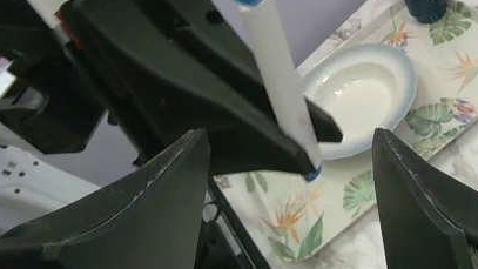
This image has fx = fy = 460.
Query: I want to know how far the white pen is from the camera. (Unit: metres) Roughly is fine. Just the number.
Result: 0.17
